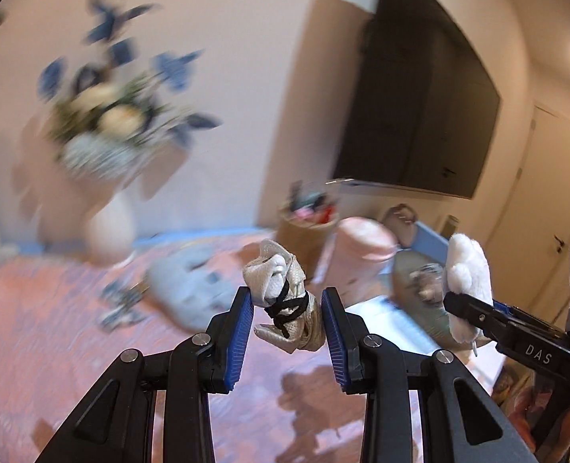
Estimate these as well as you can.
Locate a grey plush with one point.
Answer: (184, 283)
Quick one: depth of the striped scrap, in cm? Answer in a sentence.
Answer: I don't see the striped scrap anywhere in the frame.
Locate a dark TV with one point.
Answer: (419, 104)
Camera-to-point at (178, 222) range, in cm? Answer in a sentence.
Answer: It's 46.2 cm away.
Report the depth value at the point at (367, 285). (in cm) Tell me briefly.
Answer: Depth: 31.8 cm.
